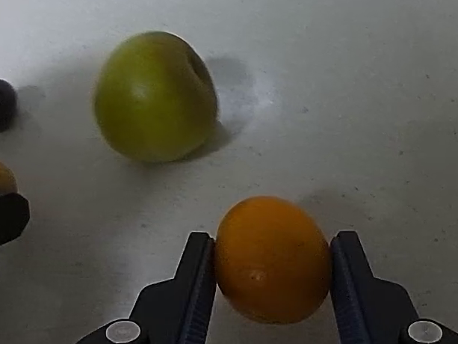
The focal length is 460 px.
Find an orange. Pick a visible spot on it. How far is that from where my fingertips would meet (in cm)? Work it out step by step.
Where the fingertips would meet: pixel (275, 248), depth ≈ 12.9 cm
Orange: pixel (273, 259), depth ≈ 10.5 cm
Forward = object depth - fingertip depth = 10.5 - 12.9 = -2.4 cm
Right of the fingertips ≈ 0.0 cm
Down from the fingertips ≈ -0.4 cm
Total distance = sqrt(forward^2 + right^2 + down^2) = sqrt((-2.4)^2 + 0.0^2 + (-0.4)^2) = 2.4 cm
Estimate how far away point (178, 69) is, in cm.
15.7
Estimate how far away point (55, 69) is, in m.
0.236
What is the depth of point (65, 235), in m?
0.168
